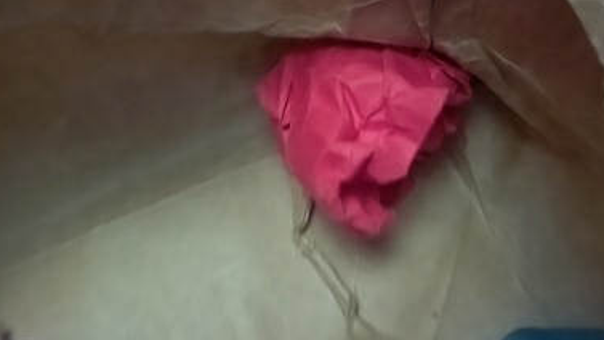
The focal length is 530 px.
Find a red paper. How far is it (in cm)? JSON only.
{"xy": [356, 108], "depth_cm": 12.5}
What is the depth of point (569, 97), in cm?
12.2
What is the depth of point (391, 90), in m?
0.123
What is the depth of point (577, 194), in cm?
14.9
